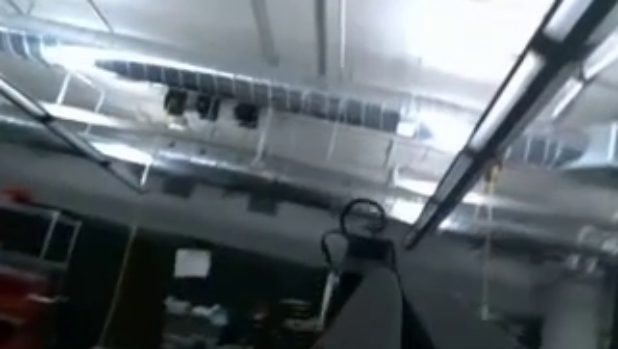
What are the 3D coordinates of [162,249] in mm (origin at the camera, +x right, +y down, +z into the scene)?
(-1236, 642, 5359)

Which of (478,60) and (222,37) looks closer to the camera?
(478,60)

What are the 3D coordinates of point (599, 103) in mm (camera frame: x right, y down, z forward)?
(1656, -406, 3463)

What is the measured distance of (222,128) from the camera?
5.131m

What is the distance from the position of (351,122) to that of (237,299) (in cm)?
189.6

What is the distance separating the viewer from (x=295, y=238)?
5.361 meters

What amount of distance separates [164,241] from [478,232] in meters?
2.639

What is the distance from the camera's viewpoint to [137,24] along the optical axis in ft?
13.855

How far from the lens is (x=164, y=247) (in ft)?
17.602

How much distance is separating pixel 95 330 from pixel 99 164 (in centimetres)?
144.9

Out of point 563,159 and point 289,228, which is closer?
point 563,159

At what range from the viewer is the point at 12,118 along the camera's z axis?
535.3 centimetres

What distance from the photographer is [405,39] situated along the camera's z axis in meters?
3.514

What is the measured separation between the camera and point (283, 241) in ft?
17.574

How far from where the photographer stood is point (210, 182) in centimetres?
555.2

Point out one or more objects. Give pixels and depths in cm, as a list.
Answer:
- ceiling (378, 12): 337.5 cm

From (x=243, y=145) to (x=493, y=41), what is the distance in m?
2.434
